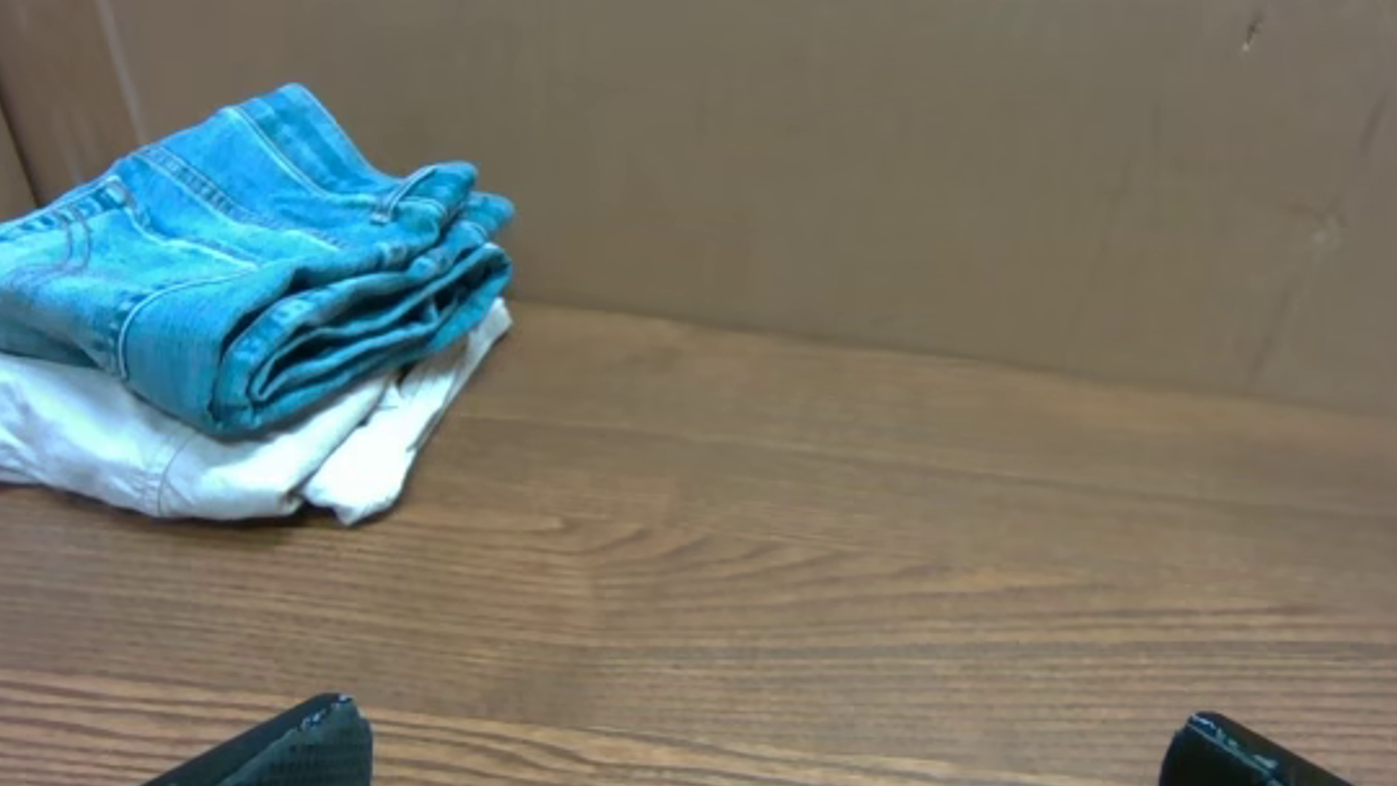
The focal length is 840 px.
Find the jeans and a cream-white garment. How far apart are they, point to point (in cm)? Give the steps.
Jeans: pixel (249, 272), depth: about 34.5 cm
Cream-white garment: pixel (50, 427), depth: about 34.8 cm
Gap across the image: about 10.7 cm
Depth gap = 34.8 - 34.5 = 0.3 cm
Total distance = sqrt(gap across the image^2 + depth gap^2) = sqrt(10.7^2 + 0.3^2) = 10.7 cm
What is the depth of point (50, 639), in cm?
30.1
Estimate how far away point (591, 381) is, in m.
0.53
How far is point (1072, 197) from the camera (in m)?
0.57
